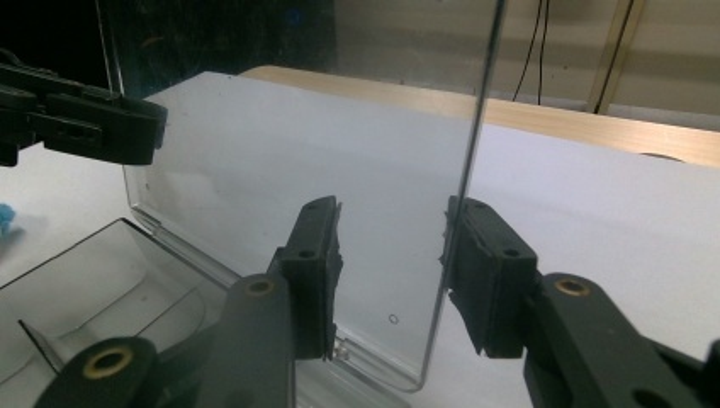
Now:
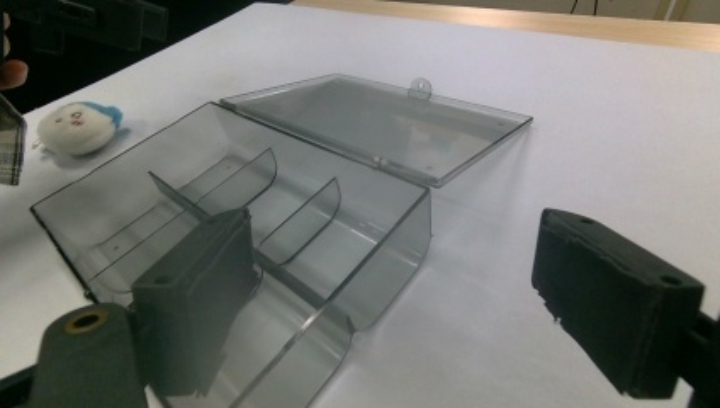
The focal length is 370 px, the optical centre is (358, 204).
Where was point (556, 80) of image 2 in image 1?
[531, 191]
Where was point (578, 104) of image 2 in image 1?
[560, 224]
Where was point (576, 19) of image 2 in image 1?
[535, 112]
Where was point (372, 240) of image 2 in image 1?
out of view
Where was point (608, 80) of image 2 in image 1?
[586, 194]
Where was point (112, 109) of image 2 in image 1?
[2, 209]
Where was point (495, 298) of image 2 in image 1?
out of view
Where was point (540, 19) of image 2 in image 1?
[501, 109]
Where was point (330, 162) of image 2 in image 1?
hidden
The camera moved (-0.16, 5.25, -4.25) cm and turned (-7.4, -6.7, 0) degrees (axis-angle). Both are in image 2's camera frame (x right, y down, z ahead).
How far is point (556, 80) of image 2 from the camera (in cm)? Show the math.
Same point in image 1: (531, 191)
Lens distortion: small
Without the rotation = (531, 191) rotated by (7.4, 6.7, 0) degrees = (590, 140)
Shift in y = 140 - 80 = 60 px
Pixels from centre = 140 - 204 = -64 px
Depth = (focal length × move down - pixels from centre × move ahead) / shift = (370 × 5.25 - (-64) × (-4.25)) / 60 = (1942.5 - 272) / 60 = 1670.5 / 60 = 27.8 cm
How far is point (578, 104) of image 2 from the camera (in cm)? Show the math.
Same point in image 1: (560, 224)
Lens distortion: small
Without the rotation = (560, 224) rotated by (7.4, 6.7, 0) degrees = (621, 176)
Shift in y = 176 - 104 = 72 px
Pixels from centre = 176 - 204 = -28 px
Depth = (focal length × move down - pixels from centre × move ahead) / shift = (370 × 5.25 - (-28) × (-4.25)) / 72 = (1942.5 - 119) / 72 = 1823.5 / 72 = 25.3 cm
